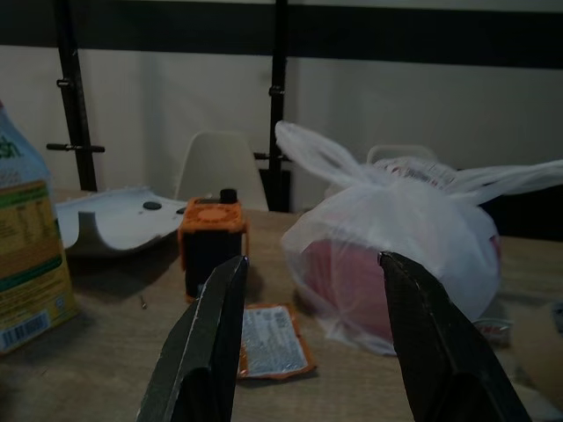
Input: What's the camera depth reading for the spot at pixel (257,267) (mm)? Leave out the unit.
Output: 416
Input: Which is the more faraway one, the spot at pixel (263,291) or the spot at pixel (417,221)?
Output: spot at pixel (263,291)
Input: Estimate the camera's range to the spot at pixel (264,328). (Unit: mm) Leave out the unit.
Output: 309
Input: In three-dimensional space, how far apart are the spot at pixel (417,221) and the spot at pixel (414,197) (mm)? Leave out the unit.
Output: 31
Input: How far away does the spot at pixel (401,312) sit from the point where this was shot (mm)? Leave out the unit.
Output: 93
